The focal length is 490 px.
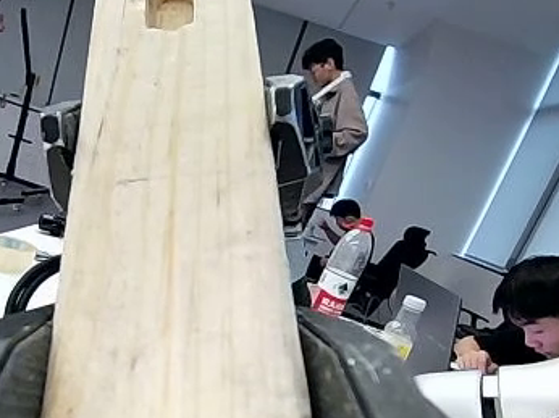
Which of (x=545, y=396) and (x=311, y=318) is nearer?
(x=311, y=318)

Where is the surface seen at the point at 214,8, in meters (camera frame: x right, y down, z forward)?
(-0.017, -0.048, 0.130)

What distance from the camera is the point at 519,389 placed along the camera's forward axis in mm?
331

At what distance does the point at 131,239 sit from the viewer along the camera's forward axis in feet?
0.287

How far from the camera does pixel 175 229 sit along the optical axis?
0.090 meters

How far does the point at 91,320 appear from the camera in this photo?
0.076m

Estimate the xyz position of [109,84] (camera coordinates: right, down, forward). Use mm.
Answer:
(-39, -28, 114)

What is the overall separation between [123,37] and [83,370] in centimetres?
8.4

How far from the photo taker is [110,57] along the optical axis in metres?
0.119

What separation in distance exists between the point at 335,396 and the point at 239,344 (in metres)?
0.017

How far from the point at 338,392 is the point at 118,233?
0.049 meters

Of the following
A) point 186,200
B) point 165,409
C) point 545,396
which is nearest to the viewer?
point 165,409

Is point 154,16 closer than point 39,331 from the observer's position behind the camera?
No

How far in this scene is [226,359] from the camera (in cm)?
7.3

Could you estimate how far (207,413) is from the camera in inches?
2.65

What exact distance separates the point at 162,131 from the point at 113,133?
0.035ft

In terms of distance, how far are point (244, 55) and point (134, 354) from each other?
0.255 feet

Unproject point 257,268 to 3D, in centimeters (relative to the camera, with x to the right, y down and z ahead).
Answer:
(-0.4, 1.0, 8.6)

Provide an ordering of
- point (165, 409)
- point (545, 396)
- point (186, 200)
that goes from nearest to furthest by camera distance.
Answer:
point (165, 409), point (186, 200), point (545, 396)

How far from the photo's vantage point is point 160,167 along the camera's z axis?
99 millimetres

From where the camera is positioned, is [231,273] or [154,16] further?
[154,16]

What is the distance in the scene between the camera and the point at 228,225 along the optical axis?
0.092 metres
